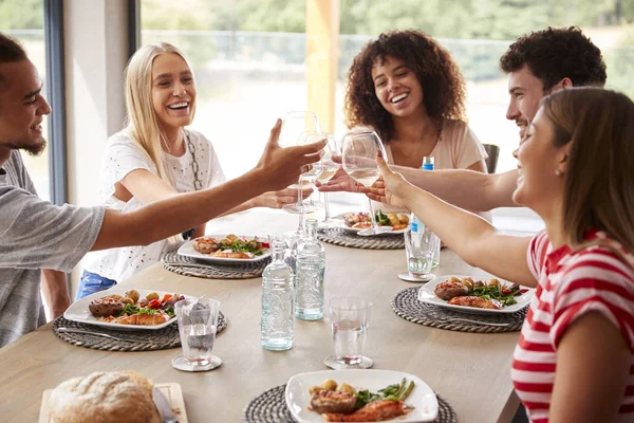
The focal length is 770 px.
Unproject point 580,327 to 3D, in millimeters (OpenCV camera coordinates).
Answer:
(399, 175, 1168)

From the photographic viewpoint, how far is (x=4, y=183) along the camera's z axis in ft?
6.59

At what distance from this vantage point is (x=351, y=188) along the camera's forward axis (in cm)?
266

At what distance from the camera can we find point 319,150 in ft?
6.53

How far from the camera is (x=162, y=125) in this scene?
123 inches

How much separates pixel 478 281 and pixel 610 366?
39.4 inches

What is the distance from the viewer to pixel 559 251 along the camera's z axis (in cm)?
133

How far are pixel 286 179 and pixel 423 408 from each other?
0.84m

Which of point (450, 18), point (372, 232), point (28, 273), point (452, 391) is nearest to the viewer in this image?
point (452, 391)

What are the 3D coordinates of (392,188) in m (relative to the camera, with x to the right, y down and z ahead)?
(0.20, -0.06, 2.07)

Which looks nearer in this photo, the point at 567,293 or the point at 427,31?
the point at 567,293

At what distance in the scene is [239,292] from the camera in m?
2.16

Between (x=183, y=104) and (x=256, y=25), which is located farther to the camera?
(x=256, y=25)

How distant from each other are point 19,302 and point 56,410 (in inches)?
40.0

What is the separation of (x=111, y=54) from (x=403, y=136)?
182 centimetres

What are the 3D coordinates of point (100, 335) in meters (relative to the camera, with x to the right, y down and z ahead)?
(-0.49, 0.28, 1.77)

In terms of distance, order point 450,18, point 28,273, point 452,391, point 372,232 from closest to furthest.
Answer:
1. point 452,391
2. point 28,273
3. point 372,232
4. point 450,18

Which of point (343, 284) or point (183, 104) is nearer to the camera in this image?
point (343, 284)

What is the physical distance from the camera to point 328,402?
4.39 ft

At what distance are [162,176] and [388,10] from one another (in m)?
1.85

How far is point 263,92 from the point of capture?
4.56 meters

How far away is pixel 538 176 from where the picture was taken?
52.4 inches

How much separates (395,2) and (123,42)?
1566 mm
